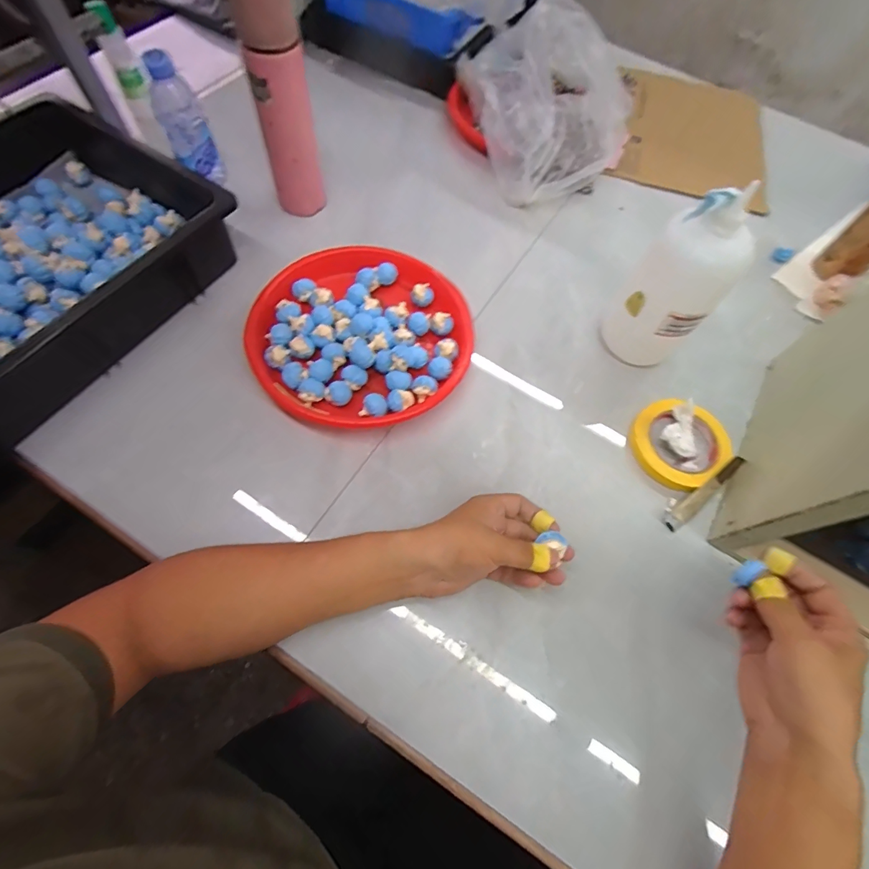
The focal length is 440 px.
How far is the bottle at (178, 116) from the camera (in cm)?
56.7
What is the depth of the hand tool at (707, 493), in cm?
48.8
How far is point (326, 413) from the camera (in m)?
0.512
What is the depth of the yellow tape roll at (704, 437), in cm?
50.8
